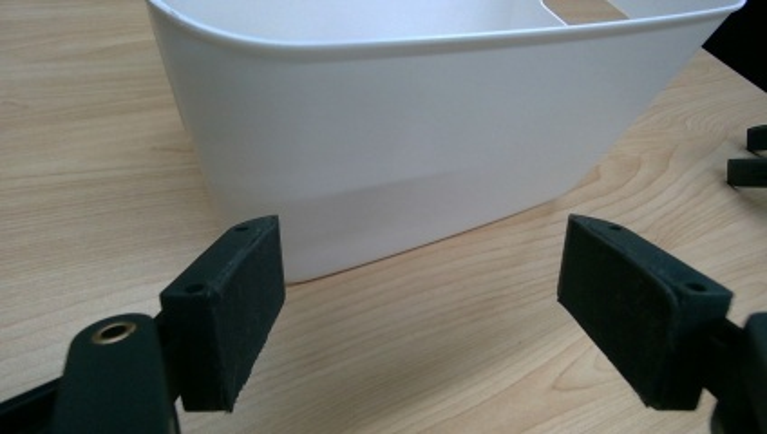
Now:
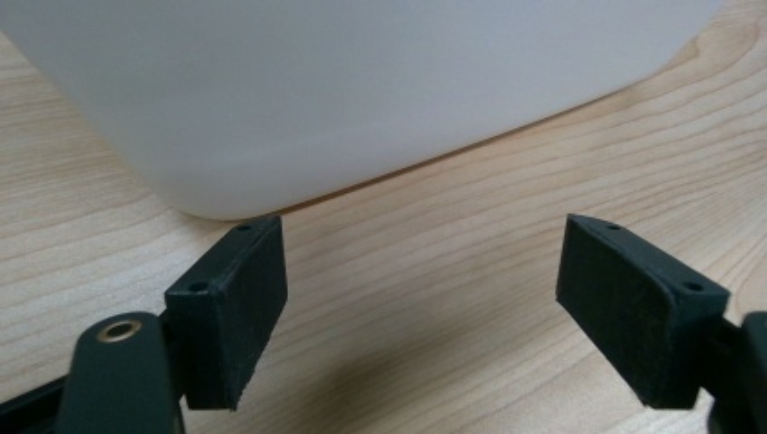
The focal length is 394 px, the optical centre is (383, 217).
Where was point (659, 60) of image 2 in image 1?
[566, 187]
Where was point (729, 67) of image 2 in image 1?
[620, 188]
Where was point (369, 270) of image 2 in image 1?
[373, 320]
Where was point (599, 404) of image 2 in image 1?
[521, 414]
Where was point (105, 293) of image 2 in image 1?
hidden
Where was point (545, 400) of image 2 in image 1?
[486, 411]
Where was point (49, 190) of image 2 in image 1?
[157, 256]
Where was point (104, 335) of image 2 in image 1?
on the gripper
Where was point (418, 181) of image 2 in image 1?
[406, 261]
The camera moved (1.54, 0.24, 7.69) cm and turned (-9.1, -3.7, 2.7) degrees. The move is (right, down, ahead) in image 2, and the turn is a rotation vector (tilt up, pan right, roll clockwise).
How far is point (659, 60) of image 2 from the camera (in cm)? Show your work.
Same point in image 1: (566, 187)
Lens distortion: small
Corrected for the turn = (566, 187) rotated by (9.1, 3.7, -2.7) degrees = (600, 111)
Parallax in x = 600 - 659 = -59 px
Pixels from centre = 600 - 383 = 217 px
Depth = (focal length × move right - pixels from centre × move ahead) / parallax = (394 × 1.54 - 217 × 7.69) / (-59) = (606.76 - 1668.73) / (-59) = -1061.97 / (-59) = 18.0 cm
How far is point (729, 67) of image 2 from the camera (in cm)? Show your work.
Same point in image 1: (620, 188)
Lens distortion: small
Corrected for the turn = (620, 188) rotated by (9.1, 3.7, -2.7) degrees = (660, 108)
Parallax in x = 660 - 729 = -69 px
Pixels from centre = 660 - 383 = 277 px
Depth = (focal length × move right - pixels from centre × move ahead) / parallax = (394 × 1.54 - 277 × 7.69) / (-69) = (606.76 - 2130.13) / (-69) = -1523.37 / (-69) = 22.1 cm
